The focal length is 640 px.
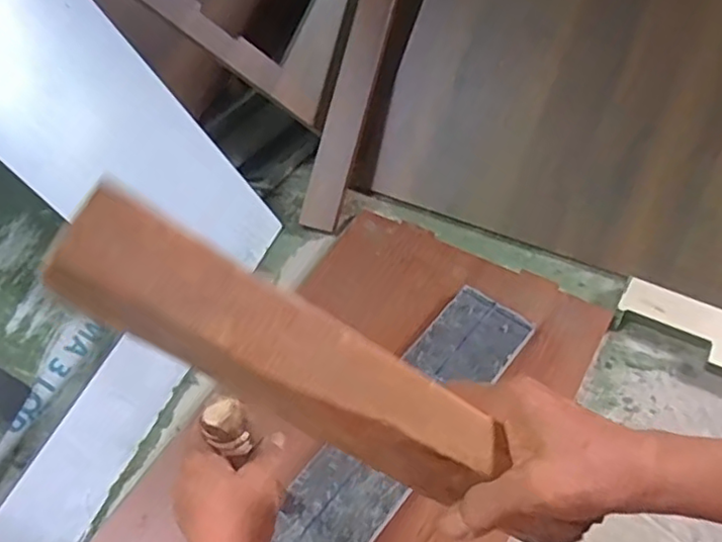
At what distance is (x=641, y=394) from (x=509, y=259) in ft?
0.75

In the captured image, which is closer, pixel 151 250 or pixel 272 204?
pixel 151 250

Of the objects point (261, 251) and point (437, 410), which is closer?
point (437, 410)

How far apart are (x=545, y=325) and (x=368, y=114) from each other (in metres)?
0.39

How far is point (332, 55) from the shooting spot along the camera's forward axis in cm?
92.8

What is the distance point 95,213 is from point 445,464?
20.3cm

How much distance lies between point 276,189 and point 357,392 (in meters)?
0.66

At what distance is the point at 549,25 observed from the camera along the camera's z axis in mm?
868

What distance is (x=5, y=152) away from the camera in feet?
2.06

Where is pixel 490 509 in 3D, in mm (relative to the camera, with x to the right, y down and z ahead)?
(65, 118, 320)

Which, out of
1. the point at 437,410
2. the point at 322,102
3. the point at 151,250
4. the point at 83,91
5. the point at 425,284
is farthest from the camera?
the point at 322,102

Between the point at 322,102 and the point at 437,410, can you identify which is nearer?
the point at 437,410

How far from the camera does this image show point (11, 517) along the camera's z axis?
23.73 inches

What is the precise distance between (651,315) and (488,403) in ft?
1.59

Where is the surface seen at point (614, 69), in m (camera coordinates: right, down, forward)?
(0.329, -0.262, 0.835)

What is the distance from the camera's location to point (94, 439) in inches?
26.25

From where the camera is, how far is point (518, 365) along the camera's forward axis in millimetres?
732

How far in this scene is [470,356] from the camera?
0.71m

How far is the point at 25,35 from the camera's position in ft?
2.18

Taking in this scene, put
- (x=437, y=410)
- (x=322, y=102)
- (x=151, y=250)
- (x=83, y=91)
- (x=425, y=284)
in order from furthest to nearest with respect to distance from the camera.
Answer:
(x=322, y=102), (x=425, y=284), (x=83, y=91), (x=437, y=410), (x=151, y=250)

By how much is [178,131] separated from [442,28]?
39.6 centimetres

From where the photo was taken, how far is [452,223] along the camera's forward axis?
0.87 meters

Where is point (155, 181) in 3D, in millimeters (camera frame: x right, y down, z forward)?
(-242, -105, 755)
